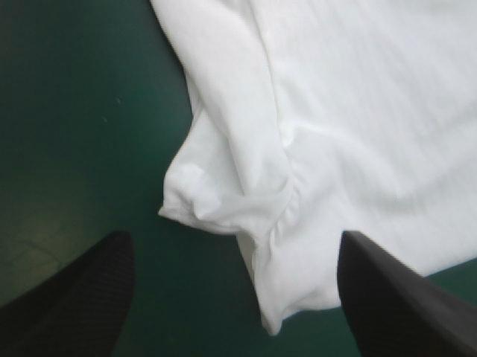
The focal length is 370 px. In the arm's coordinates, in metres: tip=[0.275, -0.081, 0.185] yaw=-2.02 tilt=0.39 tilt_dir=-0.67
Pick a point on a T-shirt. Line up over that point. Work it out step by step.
T-shirt: at (238, 187)
Where the gripper would land: (223, 216)
Error right in the image ≈ 0.011 m
Error up in the image ≈ 0.017 m
Image right, in the arm's axes = (cos(yaw), sin(yaw)) = (cos(-2.02), sin(-2.02)) = (-0.434, -0.901)
Image up, in the arm's axes = (-sin(yaw), cos(yaw)) = (0.901, -0.434)
Move = error right × image right + error up × image up = 0.011 × (-0.434, -0.901) + 0.017 × (0.901, -0.434) = (0.011, -0.017) m
Goal = tip + move = (0.275, -0.081) + (0.011, -0.017) = (0.286, -0.098) m
Distance to move = √(0.011² + (-0.017)²) = 0.02025 m
Lined up before moving (within 0.02 m)? 0.02025 ≥ 0.02, so no
